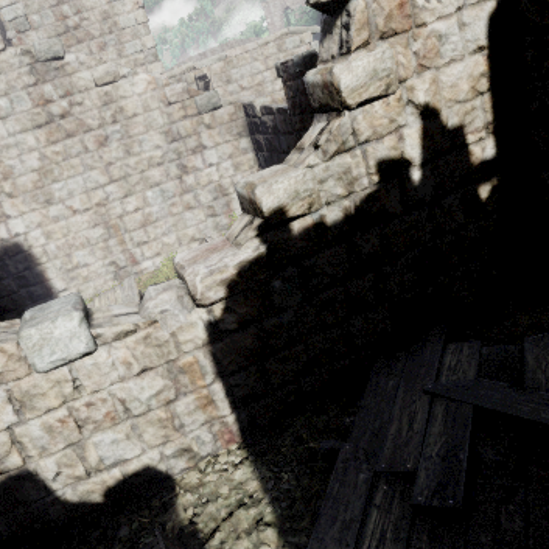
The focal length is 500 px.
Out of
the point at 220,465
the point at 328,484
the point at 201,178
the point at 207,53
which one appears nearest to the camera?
the point at 328,484

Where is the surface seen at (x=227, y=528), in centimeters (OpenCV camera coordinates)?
(-48, 256, 484)

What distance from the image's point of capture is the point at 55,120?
41.1 feet

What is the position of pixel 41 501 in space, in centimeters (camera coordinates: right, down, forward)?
(-263, 257, 516)

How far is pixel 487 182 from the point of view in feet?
21.5

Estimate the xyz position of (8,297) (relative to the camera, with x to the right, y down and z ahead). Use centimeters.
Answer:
(-743, 66, 1300)

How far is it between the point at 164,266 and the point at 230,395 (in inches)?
321

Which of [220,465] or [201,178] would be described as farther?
[201,178]

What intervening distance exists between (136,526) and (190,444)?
1075 mm

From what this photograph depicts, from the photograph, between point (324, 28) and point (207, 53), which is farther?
point (207, 53)

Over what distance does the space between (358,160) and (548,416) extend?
3101 millimetres

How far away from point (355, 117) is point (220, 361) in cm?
306

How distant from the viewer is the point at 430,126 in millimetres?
6039

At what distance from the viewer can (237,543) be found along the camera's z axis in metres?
4.64

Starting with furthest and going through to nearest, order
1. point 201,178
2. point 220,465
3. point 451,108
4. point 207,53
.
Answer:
point 207,53
point 201,178
point 451,108
point 220,465

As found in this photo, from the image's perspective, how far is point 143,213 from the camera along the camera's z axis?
13923 millimetres

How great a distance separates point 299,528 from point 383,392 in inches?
71.5

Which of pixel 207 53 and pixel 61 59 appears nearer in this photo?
pixel 61 59

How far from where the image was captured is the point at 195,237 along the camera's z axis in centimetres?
1468

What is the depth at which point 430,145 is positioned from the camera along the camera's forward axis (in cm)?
610

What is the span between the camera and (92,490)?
5362 millimetres

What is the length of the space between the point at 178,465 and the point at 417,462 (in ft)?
8.99

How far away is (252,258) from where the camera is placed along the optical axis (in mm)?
5454
